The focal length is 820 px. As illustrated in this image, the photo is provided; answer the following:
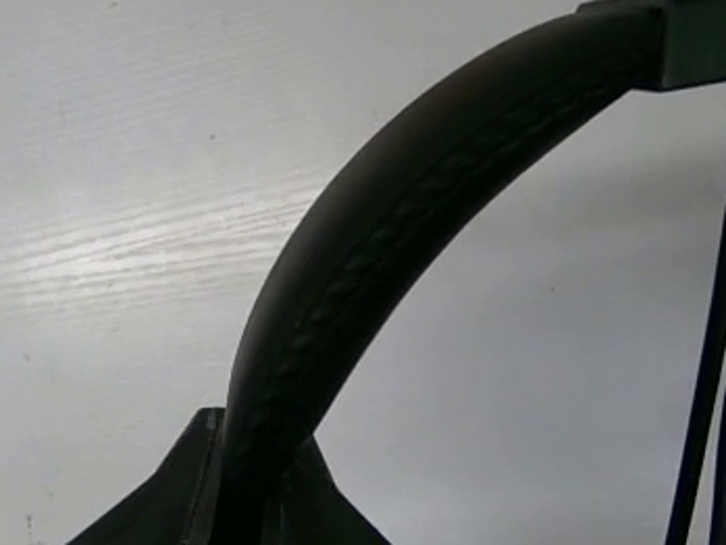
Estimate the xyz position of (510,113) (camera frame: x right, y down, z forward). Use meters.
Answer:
(0.017, -0.018, 0.100)

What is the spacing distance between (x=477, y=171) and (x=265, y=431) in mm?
41

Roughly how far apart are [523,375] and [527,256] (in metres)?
0.057

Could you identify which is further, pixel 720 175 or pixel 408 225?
pixel 720 175

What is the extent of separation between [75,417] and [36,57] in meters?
0.182

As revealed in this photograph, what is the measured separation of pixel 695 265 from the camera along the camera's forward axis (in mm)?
396

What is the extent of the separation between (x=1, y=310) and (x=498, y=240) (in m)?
0.253

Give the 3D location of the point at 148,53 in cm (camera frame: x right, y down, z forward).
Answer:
(-10.5, -10.7, 40.0)

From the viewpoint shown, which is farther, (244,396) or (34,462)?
(34,462)

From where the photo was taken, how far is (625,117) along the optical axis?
15.53 inches

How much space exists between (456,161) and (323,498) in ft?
0.142

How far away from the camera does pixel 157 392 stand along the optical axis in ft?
1.333

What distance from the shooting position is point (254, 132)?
1.312 feet

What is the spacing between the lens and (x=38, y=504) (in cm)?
41.1

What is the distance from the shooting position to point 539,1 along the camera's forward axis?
394 millimetres

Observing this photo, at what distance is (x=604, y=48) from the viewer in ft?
0.330

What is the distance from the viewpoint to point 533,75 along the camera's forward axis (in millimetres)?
100

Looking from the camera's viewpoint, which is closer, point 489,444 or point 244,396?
point 244,396

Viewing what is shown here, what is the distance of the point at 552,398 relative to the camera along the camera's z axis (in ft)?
1.314

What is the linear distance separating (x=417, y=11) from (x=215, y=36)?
96 mm

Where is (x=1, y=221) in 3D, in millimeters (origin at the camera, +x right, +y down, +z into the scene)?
(-185, -26, 405)
